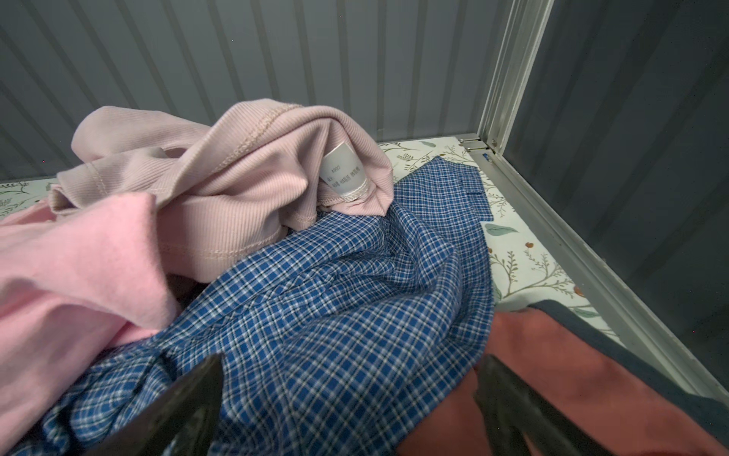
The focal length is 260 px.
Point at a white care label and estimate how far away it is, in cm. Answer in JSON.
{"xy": [342, 171], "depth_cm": 17.2}
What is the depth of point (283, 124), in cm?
13.0
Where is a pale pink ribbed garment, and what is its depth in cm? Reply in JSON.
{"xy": [220, 189], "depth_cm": 14.1}
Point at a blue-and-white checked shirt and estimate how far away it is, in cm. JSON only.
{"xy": [335, 295], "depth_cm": 16.0}
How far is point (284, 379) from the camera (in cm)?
11.0
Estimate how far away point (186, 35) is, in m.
0.338
